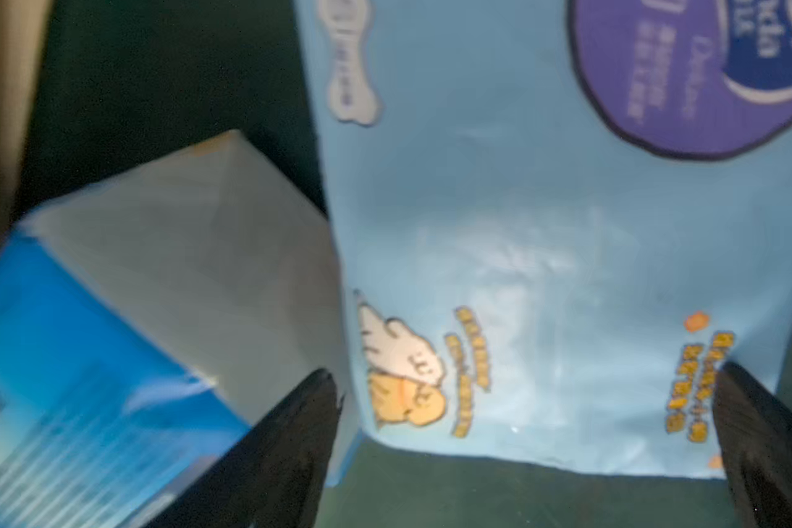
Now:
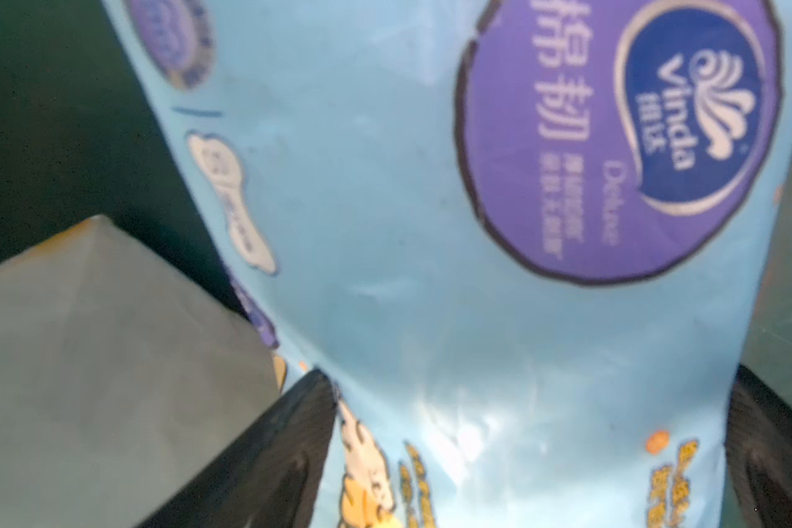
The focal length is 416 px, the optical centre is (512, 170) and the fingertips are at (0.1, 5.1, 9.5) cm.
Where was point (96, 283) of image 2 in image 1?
[236, 181]
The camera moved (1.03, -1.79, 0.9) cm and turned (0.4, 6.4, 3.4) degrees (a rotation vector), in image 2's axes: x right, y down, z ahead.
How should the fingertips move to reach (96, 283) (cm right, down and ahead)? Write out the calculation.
In image 1: (236, 181)
Lens distortion: small, but non-square pixels can throw off triangulation
Depth ≈ 10.9 cm
Right of the camera ≈ -10.9 cm
Down from the camera ≈ 2.8 cm
Offset = (right, down, depth) - fingertips = (-10.9, 2.8, 10.9) - (0.1, 5.1, 9.5) = (-11.0, -2.3, 1.4) cm
Between the fingers? no
